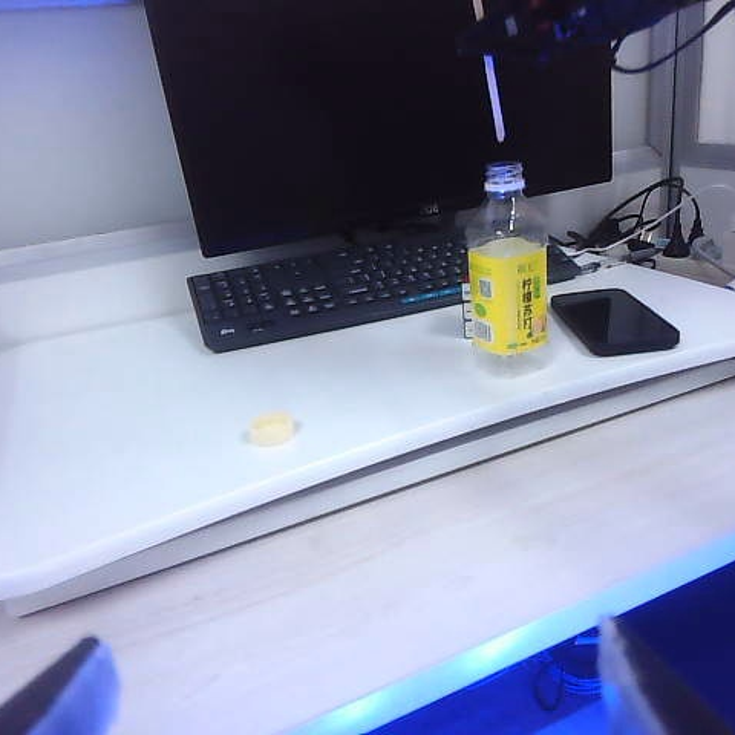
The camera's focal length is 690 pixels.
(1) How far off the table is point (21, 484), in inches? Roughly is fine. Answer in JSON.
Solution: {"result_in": 0}
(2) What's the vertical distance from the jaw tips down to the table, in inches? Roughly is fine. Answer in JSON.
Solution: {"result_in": 7}
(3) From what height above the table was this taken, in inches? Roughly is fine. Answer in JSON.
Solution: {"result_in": 10}
